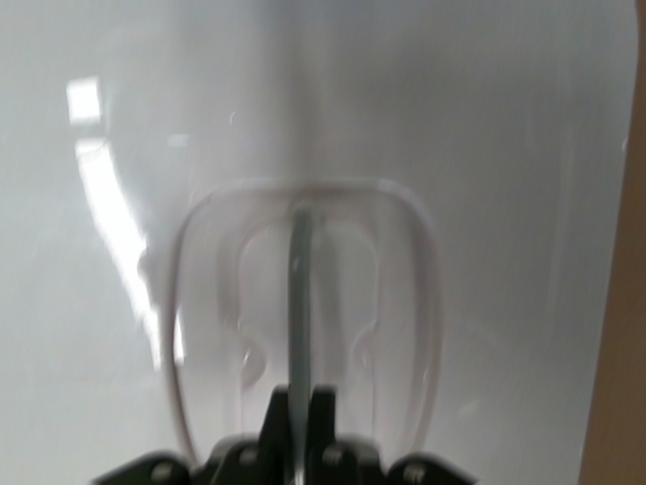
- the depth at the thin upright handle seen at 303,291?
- 19.6 cm from the camera.
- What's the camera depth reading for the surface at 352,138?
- About 21.7 cm from the camera.
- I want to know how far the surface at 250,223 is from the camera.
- 22.1 cm.
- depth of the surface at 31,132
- Close to 20.8 cm.
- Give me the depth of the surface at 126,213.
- 22.2 cm.
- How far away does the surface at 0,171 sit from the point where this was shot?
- I'd say 21.0 cm.
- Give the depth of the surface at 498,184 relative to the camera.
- 22.7 cm, roughly.
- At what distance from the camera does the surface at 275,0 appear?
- That's 19.8 cm.
